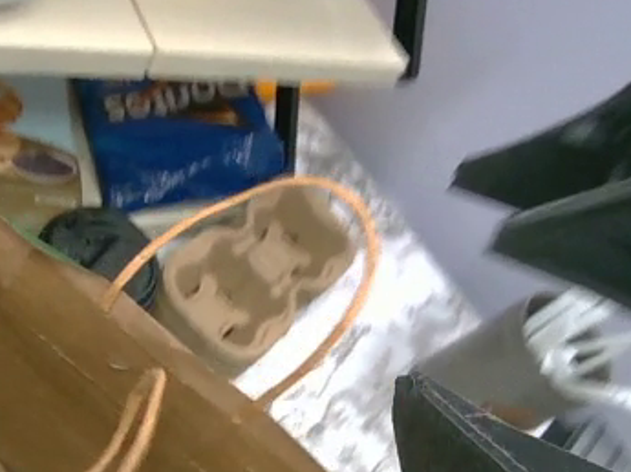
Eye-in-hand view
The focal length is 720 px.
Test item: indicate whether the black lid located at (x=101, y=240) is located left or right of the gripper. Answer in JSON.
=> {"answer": "left"}
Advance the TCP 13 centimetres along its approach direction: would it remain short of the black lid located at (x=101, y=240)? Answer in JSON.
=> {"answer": true}
